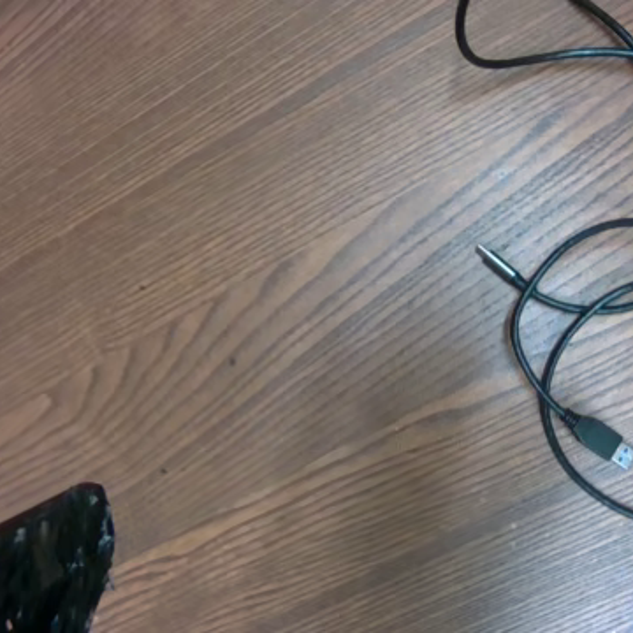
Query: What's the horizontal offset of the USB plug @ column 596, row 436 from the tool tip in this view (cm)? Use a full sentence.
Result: The left-right offset of the USB plug @ column 596, row 436 with respect to the end effector is 11.2 cm right.
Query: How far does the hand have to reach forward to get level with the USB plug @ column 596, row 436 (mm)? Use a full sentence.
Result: The approach-axis offset between the TCP and the USB plug @ column 596, row 436 is 187 mm.
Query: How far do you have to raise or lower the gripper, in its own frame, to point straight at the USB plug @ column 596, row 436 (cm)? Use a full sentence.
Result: The TCP, moving up or down in gripper coordinates to center on the USB plug @ column 596, row 436, needs to go 12.9 cm down.
